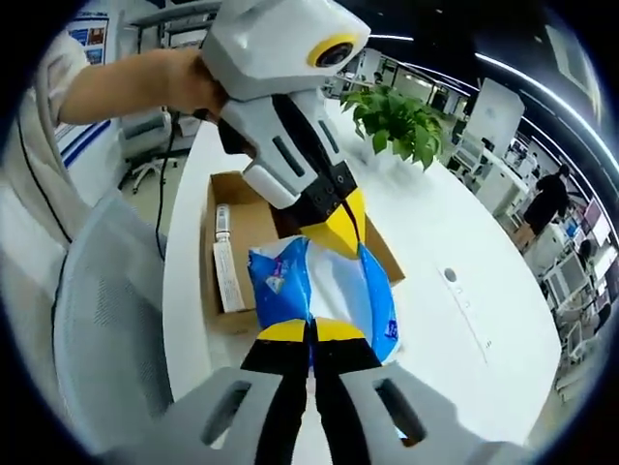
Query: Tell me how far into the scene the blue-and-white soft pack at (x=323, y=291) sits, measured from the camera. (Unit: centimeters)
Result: Maybe 13.6 cm.
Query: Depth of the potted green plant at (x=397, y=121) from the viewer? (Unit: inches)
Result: Estimated at 19.7 in.
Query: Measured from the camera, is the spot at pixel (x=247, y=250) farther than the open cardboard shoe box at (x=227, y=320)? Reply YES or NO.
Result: YES.
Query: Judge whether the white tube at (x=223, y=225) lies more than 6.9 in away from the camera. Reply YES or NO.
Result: YES.
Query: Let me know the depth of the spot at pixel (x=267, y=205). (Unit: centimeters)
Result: Somewhere near 45.8 cm.
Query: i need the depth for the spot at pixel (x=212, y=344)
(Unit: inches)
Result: I'd estimate 9.5 in.
